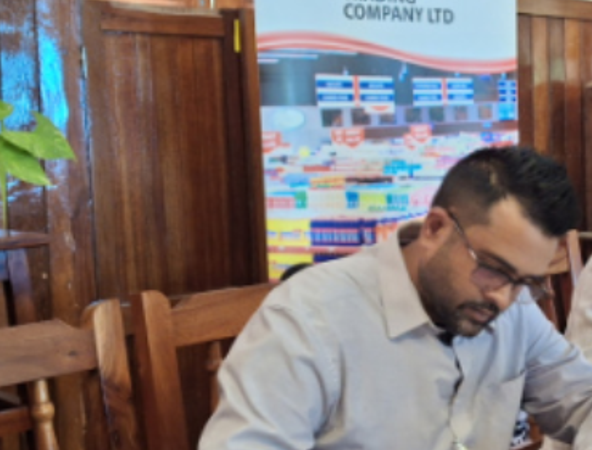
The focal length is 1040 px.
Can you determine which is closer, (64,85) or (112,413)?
(112,413)

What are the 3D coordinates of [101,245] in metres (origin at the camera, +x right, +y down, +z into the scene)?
(-0.51, 0.06, 2.78)

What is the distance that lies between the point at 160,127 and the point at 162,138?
0.10 ft

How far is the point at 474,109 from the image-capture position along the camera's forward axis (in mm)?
3241

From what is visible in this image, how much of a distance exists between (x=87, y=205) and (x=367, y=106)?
2.70ft

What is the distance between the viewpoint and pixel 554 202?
129cm

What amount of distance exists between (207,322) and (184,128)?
1.48 meters

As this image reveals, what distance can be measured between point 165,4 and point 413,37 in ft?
2.35

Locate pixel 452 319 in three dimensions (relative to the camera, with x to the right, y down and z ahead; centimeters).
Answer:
(21, 12, 136)

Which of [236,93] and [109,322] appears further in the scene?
[236,93]

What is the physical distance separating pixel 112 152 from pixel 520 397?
155 cm

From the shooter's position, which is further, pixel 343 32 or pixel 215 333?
pixel 343 32

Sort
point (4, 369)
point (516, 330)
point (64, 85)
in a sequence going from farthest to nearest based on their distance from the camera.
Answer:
point (64, 85) > point (516, 330) > point (4, 369)

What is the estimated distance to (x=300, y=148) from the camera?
9.32ft

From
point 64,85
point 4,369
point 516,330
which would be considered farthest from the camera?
point 64,85

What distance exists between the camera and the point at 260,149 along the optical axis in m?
2.91

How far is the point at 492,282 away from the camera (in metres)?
1.30

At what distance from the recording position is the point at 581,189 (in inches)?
157

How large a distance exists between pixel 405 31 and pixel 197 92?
629 millimetres

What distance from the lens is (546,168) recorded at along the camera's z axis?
4.31 feet

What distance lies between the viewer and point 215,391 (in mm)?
1577

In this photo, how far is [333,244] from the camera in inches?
115

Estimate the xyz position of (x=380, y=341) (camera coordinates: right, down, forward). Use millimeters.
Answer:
(112, 156, 1379)
